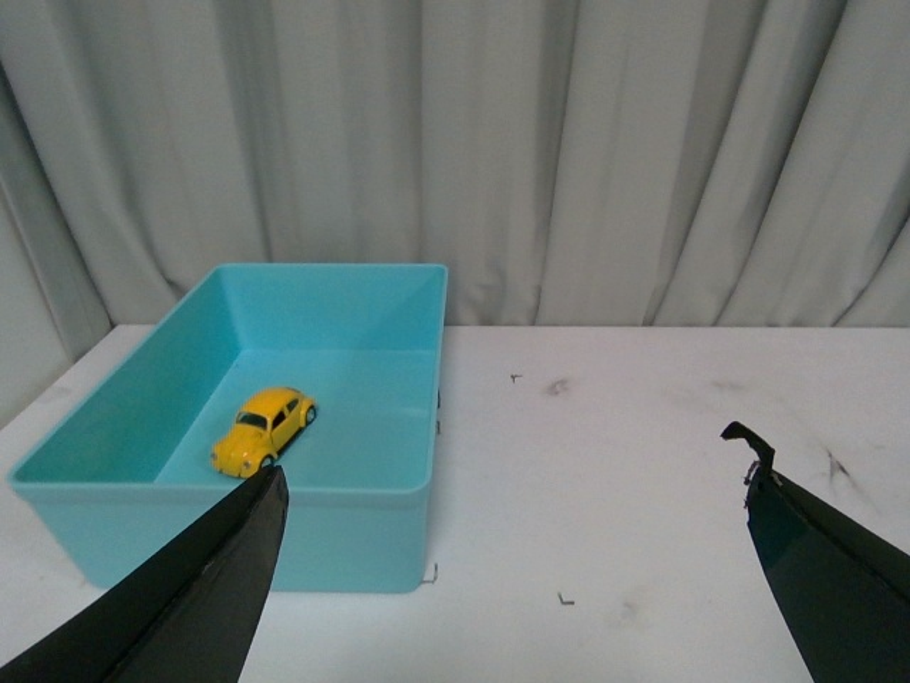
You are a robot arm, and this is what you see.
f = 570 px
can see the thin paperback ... No.
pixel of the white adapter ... Not visible.
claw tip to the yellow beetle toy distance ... 388 mm.
